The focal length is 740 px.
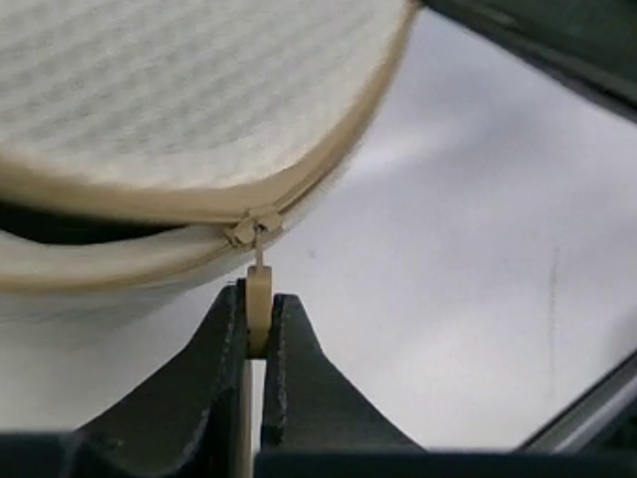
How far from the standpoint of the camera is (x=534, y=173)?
18.78 inches

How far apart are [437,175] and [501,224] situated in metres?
0.055

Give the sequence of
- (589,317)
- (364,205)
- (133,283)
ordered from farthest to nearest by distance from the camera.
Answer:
(589,317) → (364,205) → (133,283)

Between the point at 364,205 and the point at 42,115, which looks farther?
the point at 364,205

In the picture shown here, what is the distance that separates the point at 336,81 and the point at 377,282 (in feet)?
0.756

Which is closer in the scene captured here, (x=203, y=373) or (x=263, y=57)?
(x=203, y=373)

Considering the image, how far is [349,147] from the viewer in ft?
0.492

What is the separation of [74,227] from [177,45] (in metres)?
0.037

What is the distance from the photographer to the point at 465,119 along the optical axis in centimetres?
44.9

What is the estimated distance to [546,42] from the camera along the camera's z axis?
175 millimetres

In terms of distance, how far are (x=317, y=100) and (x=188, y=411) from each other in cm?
7.8

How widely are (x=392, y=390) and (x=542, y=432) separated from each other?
4.41 inches

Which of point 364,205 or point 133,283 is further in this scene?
point 364,205

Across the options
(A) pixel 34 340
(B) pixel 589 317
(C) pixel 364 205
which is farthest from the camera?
(B) pixel 589 317

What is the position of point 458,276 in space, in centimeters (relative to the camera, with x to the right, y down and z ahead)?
(7.7, 2.0, 40.8)

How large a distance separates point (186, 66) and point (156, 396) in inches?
2.47

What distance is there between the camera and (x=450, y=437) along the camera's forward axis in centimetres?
37.5

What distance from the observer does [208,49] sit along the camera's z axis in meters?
0.132

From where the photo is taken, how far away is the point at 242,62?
13.6 centimetres

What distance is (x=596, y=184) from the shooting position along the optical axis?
0.518 meters

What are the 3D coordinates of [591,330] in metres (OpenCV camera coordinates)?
(0.172, 0.058, 0.469)

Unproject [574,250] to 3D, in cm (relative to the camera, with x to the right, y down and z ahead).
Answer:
(16.6, 0.7, 48.1)

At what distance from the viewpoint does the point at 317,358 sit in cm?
10.6
